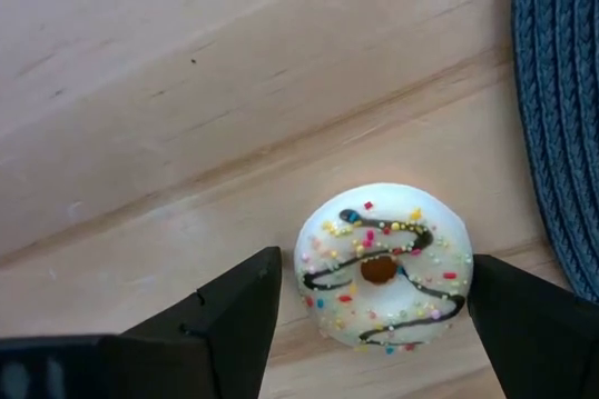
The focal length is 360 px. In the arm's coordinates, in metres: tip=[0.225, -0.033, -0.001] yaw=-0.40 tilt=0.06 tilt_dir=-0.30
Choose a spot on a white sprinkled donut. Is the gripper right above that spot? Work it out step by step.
White sprinkled donut: at (382, 266)
Where the gripper would land: (377, 265)
Offset right in the picture ≈ 0.000 m
Offset up in the picture ≈ 0.005 m
Picture right, in the arm's axes = (cos(yaw), sin(yaw)) = (cos(-0.40), sin(-0.40)) = (0.921, -0.389)
Picture up, in the arm's axes = (-sin(yaw), cos(yaw)) = (0.389, 0.921)
Move = offset right × picture right + offset up × picture up = 0.000 × (0.921, -0.389) + 0.005 × (0.389, 0.921) = (0.002, 0.005) m
New position = tip + move = (0.225, -0.033) + (0.002, 0.005) = (0.227, -0.028) m
Length of the move = √(0.002² + 0.005²) = 0.005 m
Lined up (within 0.02 m)? 0.005 < 0.02, so yes
